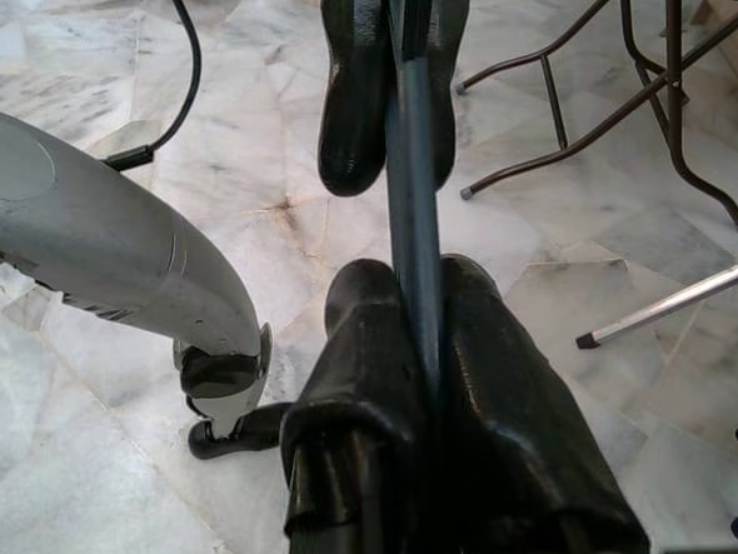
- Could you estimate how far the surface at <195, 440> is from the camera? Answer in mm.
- 784 millimetres.
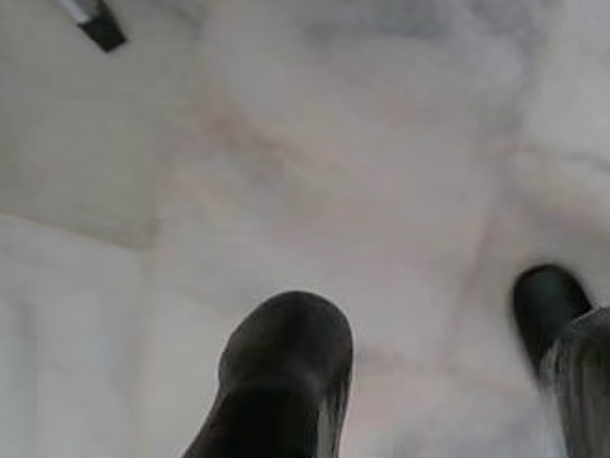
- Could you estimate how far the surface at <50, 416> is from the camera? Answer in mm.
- 689 millimetres.
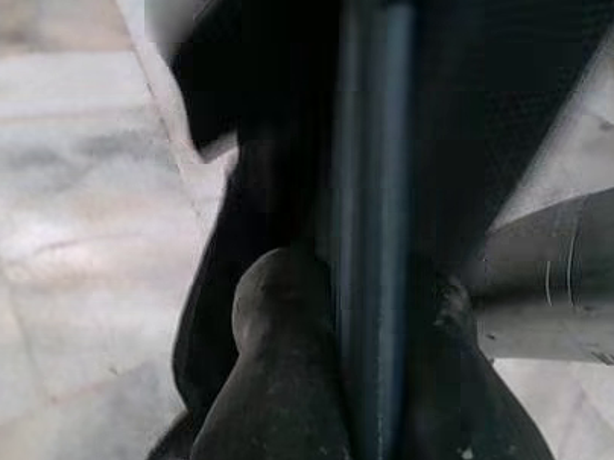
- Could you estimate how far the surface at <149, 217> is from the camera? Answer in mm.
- 902 millimetres.
